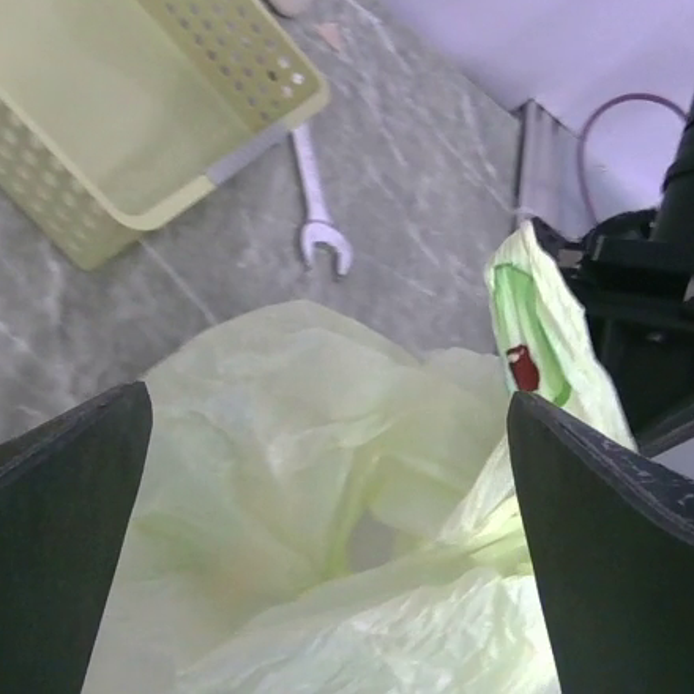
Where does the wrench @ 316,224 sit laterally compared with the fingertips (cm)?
left: 2.8 centimetres
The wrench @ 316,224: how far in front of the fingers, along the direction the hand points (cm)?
31.9 centimetres
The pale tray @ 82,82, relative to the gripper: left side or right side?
left
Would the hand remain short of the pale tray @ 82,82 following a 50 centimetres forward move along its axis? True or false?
false
